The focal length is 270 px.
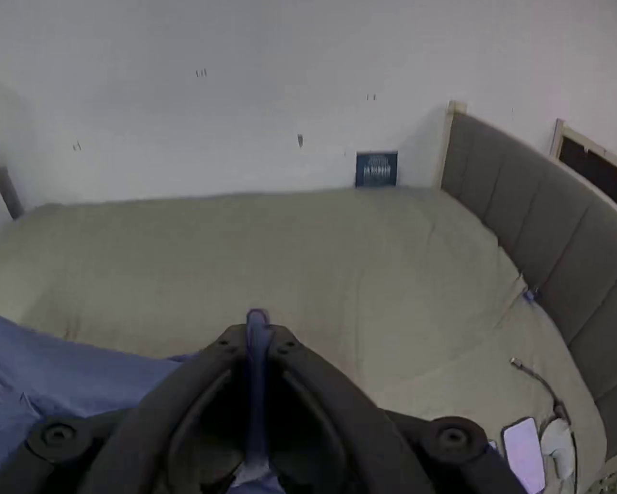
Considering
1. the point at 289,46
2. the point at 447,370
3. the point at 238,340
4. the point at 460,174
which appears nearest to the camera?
the point at 238,340

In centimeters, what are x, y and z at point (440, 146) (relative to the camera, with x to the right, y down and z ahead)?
(57.2, -39.6, 102.3)

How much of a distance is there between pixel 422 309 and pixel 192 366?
0.602 metres

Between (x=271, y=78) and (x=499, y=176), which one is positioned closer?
(x=499, y=176)

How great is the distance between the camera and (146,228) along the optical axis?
852 millimetres

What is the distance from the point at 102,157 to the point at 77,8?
68.0 cm

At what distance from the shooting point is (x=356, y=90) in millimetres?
872

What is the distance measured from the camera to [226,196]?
1043mm

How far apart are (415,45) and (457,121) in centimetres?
32.1

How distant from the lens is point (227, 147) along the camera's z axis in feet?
3.136

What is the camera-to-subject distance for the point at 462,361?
0.481 meters

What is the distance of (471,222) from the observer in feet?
2.652

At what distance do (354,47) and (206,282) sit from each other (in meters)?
0.902

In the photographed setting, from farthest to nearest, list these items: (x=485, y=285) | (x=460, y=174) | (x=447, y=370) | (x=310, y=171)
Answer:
(x=310, y=171) > (x=460, y=174) > (x=485, y=285) > (x=447, y=370)

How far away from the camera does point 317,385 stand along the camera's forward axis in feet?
0.245

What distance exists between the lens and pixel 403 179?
110.9cm

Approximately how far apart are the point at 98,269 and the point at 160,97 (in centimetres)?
66.2

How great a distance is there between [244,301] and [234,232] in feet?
0.969

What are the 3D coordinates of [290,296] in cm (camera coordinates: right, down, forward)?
(-4.0, 11.6, 63.6)

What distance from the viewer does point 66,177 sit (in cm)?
93.3

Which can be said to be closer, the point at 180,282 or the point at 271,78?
the point at 180,282

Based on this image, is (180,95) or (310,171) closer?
(180,95)

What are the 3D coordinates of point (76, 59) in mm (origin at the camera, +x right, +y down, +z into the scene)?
(-911, -733, 623)
